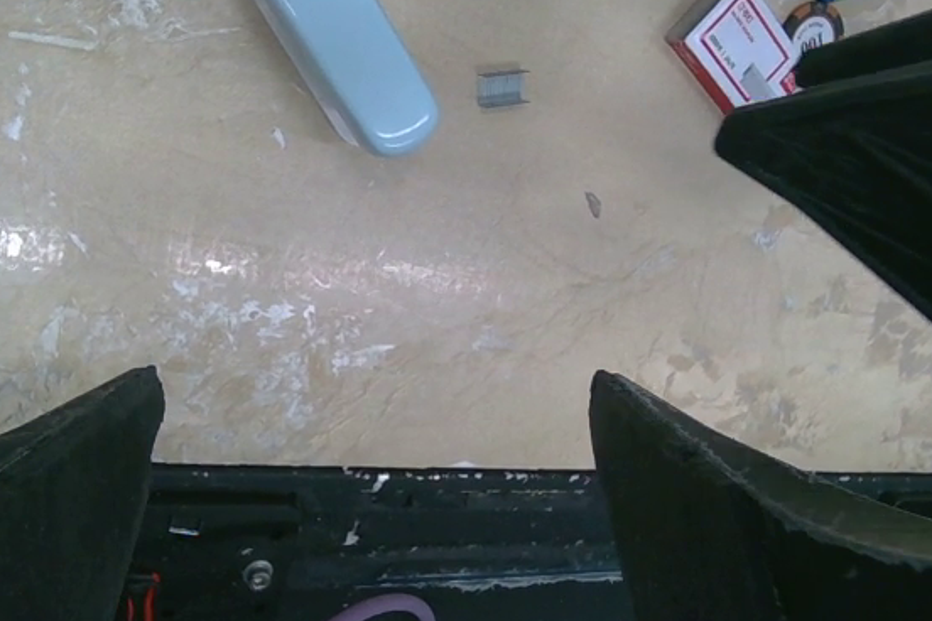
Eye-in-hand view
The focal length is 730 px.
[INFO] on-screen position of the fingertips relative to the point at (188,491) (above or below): above
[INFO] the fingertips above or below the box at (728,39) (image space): below
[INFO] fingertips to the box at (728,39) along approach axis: 198 mm
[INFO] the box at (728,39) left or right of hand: right
